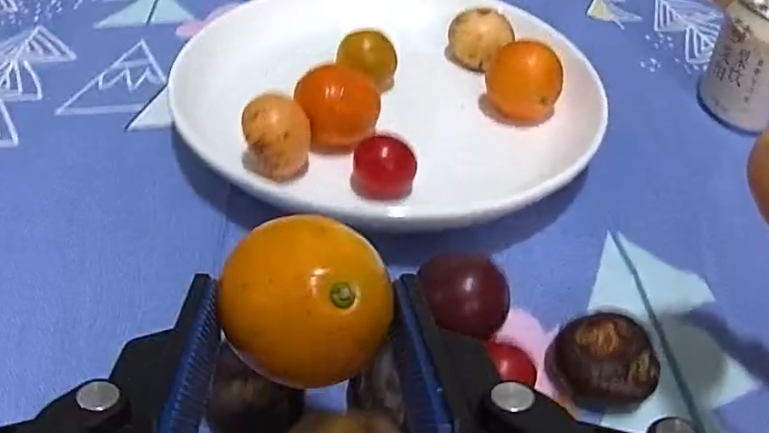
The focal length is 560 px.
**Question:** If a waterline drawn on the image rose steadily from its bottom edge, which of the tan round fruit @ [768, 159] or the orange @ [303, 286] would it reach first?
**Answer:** the orange

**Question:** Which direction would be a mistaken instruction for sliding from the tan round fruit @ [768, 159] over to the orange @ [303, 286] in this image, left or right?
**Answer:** right

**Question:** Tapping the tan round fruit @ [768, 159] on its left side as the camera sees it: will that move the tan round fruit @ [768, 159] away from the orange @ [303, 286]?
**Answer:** yes

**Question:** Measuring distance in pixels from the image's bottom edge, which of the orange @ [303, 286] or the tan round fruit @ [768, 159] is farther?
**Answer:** the tan round fruit

